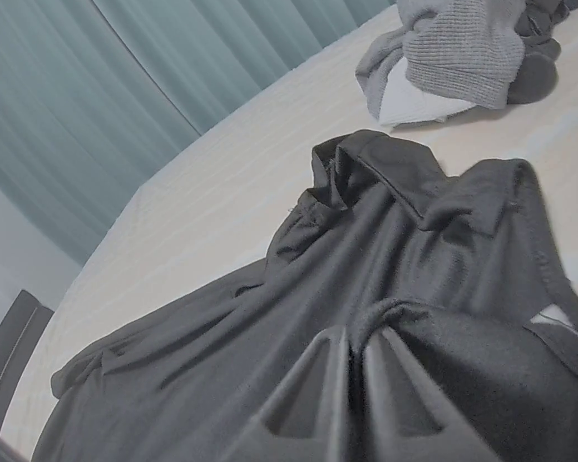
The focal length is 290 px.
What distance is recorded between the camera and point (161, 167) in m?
1.64

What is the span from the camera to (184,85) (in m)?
1.34

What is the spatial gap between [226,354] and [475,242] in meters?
0.16

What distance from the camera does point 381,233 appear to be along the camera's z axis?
16.2cm

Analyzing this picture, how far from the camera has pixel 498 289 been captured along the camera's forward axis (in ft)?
0.32

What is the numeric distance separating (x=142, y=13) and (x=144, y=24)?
0.06m

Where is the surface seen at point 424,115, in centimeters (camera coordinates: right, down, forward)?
(10.8, -9.1, 20.1)

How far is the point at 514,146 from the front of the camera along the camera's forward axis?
0.479 ft

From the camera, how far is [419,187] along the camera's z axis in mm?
150

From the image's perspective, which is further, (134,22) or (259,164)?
(134,22)

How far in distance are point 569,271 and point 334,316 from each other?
0.12 metres

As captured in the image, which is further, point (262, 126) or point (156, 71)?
point (156, 71)

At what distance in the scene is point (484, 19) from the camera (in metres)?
0.14

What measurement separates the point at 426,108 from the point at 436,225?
0.12 meters

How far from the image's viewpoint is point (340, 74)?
502mm

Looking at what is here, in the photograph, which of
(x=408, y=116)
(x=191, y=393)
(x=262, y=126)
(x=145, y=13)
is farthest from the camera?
(x=145, y=13)

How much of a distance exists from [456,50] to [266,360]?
0.23 metres

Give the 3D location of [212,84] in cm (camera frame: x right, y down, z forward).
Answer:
(-40.9, -71.3, 133.0)

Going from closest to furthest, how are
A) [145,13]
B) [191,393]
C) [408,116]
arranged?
[191,393], [408,116], [145,13]

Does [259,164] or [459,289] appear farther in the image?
[259,164]

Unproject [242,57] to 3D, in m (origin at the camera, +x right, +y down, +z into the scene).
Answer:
(-0.252, -0.817, 1.243)

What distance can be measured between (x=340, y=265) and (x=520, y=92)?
7.30 inches

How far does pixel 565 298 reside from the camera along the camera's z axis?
0.08 m
